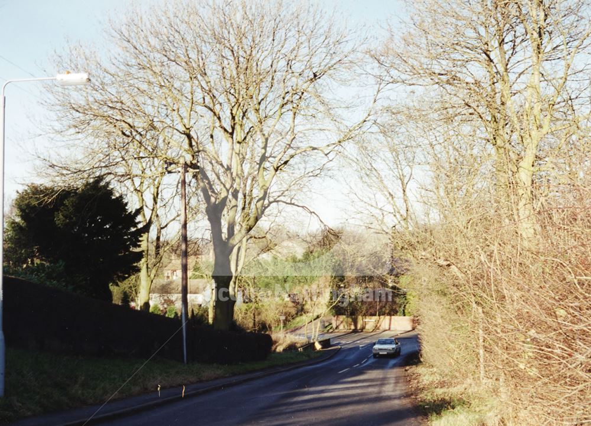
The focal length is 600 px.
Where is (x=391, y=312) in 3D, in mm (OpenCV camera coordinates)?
(11933, 12337, 74750)

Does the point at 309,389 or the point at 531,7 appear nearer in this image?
the point at 531,7

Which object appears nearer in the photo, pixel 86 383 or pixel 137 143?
pixel 86 383

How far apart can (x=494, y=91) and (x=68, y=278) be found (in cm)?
1956

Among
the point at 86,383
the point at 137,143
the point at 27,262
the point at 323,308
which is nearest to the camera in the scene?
the point at 86,383

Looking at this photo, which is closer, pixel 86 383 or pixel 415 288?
pixel 86 383

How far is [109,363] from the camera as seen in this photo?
18.6 meters

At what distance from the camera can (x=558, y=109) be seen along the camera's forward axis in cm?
1169

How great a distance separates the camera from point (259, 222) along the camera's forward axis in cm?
3127

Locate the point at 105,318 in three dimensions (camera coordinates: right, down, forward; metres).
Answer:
(-6.21, 3.46, 19.67)

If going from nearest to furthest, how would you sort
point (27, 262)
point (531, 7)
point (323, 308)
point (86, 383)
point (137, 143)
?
point (531, 7)
point (86, 383)
point (137, 143)
point (27, 262)
point (323, 308)

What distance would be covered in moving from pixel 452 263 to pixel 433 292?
7320 mm

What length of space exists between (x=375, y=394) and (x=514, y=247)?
12935 mm

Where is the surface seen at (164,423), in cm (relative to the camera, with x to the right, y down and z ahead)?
(-276, 441, 1262)

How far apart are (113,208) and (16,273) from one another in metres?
7.37

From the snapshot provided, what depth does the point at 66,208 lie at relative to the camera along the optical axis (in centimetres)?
2692

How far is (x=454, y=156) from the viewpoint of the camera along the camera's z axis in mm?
14719

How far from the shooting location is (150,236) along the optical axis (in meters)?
39.8

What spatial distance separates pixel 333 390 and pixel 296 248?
2366 cm

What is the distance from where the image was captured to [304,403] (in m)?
16.2

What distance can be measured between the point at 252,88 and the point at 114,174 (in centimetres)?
649

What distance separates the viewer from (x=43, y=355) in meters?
15.7

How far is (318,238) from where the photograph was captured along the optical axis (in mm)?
27703
